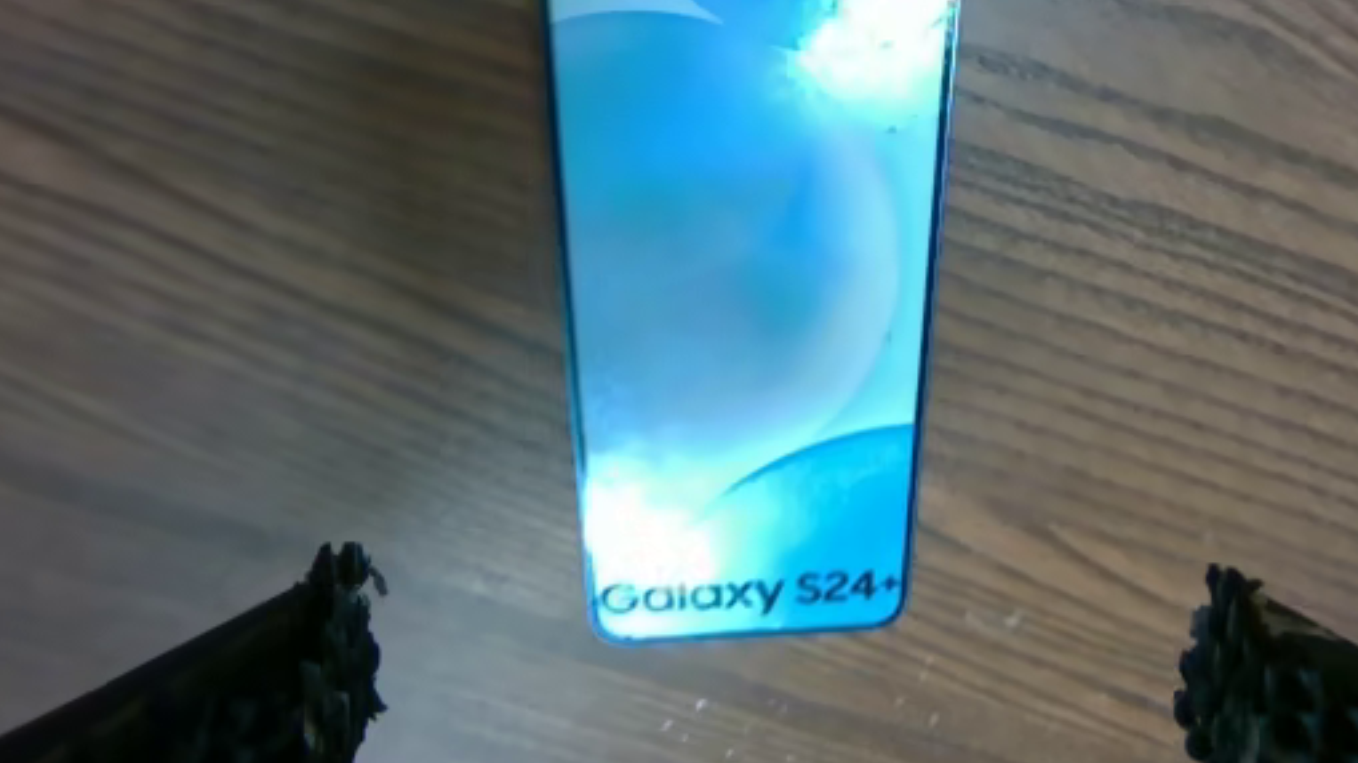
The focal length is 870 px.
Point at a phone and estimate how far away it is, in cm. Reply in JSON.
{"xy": [751, 33], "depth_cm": 15.6}
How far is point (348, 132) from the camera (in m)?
0.163
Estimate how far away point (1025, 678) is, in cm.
23.6
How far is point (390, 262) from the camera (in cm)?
17.3
